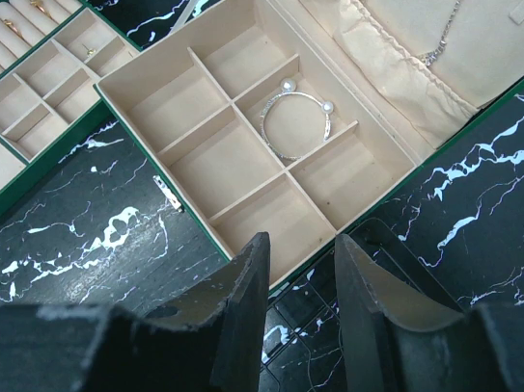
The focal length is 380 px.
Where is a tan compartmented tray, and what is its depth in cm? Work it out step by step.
Location: (45, 92)
Edges: (32, 53), (84, 111)
Span in the image = sqrt((84 - 32)^2 + (111 - 53)^2) = 78 px
True span: about 7.2 cm
Depth = focal length * true span / span in the image = 380 * 7.2 / 78 = 35.1 cm
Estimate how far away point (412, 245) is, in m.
0.36
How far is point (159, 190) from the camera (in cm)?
35.6
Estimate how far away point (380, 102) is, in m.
0.32
